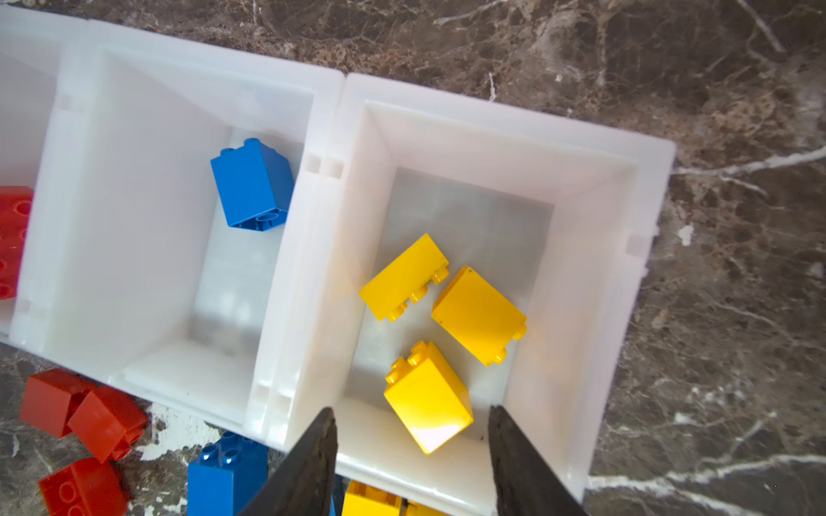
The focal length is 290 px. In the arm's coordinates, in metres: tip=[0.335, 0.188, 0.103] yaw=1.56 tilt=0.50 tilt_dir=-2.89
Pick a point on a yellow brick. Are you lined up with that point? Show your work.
Yellow brick: pixel (426, 393)
Spot straight below the gripper: (423, 361)
Offset right in the image ≈ 0.001 m
Offset up in the image ≈ -0.016 m
Image right, in the arm's axes = (cos(yaw), sin(yaw)) = (cos(1.56), sin(1.56)) = (0.011, 1.000)
Image up, in the arm's axes = (-sin(yaw), cos(yaw)) = (-1.000, 0.011)
Move = offset right · image right + offset up · image up = 0.001 · (0.011, 1.000) + (-0.016) · (-1.000, 0.011) = (0.016, 0.001) m
Target = tip + move = (0.335, 0.188) + (0.016, 0.001) = (0.351, 0.189) m
Length of the move = √(0.016² + 0.001²) = 0.016 m
Lined up (within 0.02 m)? 0.016 < 0.02, so yes
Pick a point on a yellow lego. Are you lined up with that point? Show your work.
Yellow lego: pixel (400, 284)
Spot straight below the gripper: (423, 361)
Offset right in the image ≈ -0.012 m
Offset up in the image ≈ 0.038 m
Image right, in the arm's axes = (cos(yaw), sin(yaw)) = (cos(1.56), sin(1.56)) = (0.011, 1.000)
Image up, in the arm's axes = (-sin(yaw), cos(yaw)) = (-1.000, 0.011)
Move = offset right · image right + offset up · image up = -0.012 · (0.011, 1.000) + 0.038 · (-1.000, 0.011) = (-0.038, -0.012) m
Target = tip + move = (0.335, 0.188) + (-0.038, -0.012) = (0.297, 0.176) m
Length of the move = √((-0.038)² + (-0.012)²) = 0.040 m
Lined up (within 0.02 m)? 0.040 ≥ 0.02, so no
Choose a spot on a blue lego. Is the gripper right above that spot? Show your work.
Blue lego: pixel (251, 170)
Spot straight below the gripper: (423, 361)
Offset right in the image ≈ -0.097 m
Offset up in the image ≈ 0.098 m
Image right, in the arm's axes = (cos(yaw), sin(yaw)) = (cos(1.56), sin(1.56)) = (0.011, 1.000)
Image up, in the arm's axes = (-sin(yaw), cos(yaw)) = (-1.000, 0.011)
Move = offset right · image right + offset up · image up = -0.097 · (0.011, 1.000) + 0.098 · (-1.000, 0.011) = (-0.099, -0.096) m
Target = tip + move = (0.335, 0.188) + (-0.099, -0.096) = (0.236, 0.092) m
Length of the move = √((-0.099)² + (-0.096)²) = 0.138 m
Lined up (within 0.02 m)? 0.138 ≥ 0.02, so no
